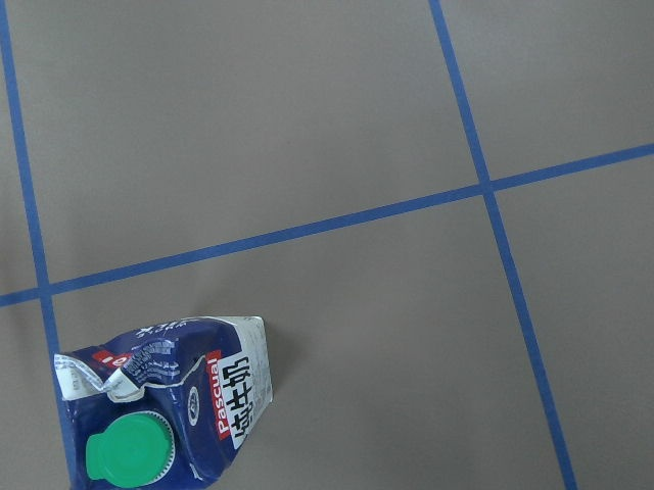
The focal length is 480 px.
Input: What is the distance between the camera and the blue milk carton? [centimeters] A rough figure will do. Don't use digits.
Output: Twenty-one centimetres.
